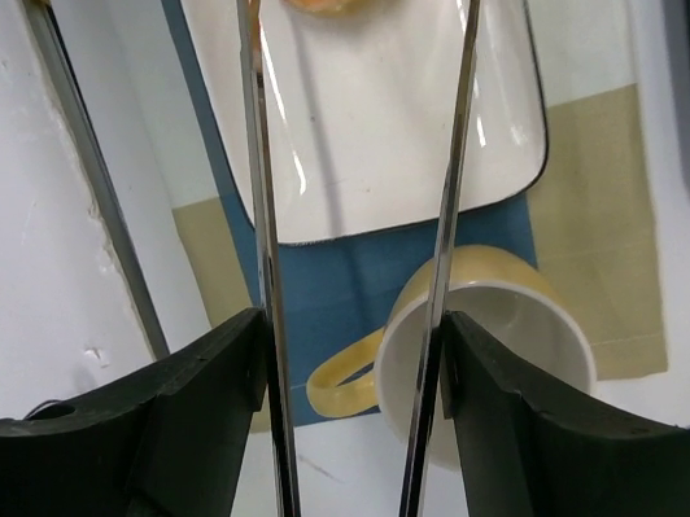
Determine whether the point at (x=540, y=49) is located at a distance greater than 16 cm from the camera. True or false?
true

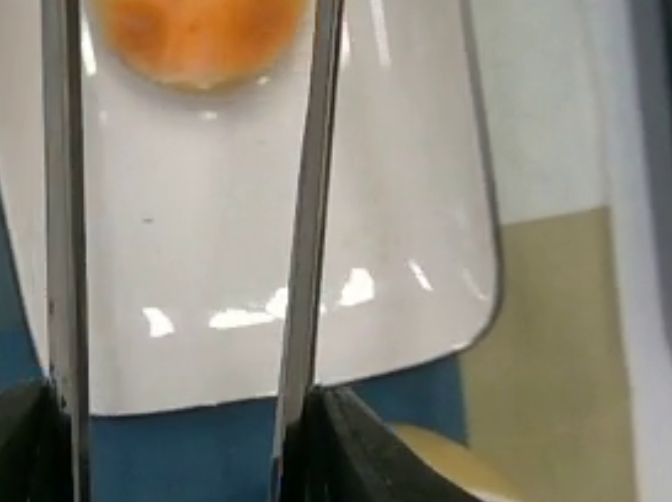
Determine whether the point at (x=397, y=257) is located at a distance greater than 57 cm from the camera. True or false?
false

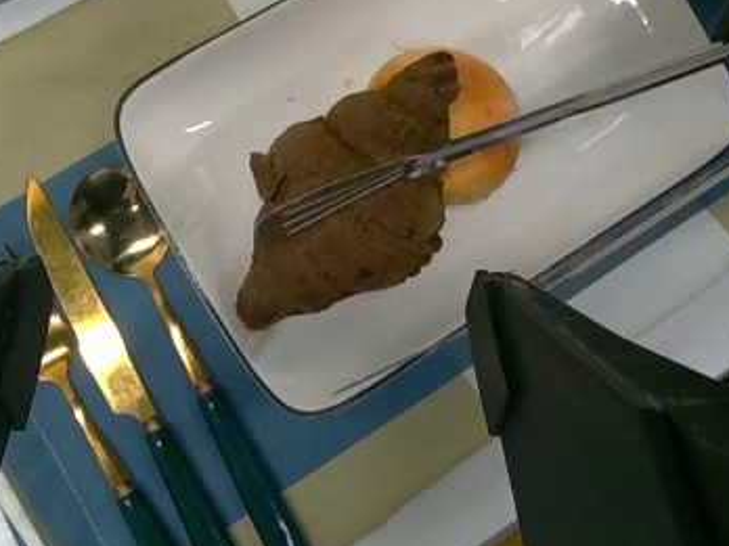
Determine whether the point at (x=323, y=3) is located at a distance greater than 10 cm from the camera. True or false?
true

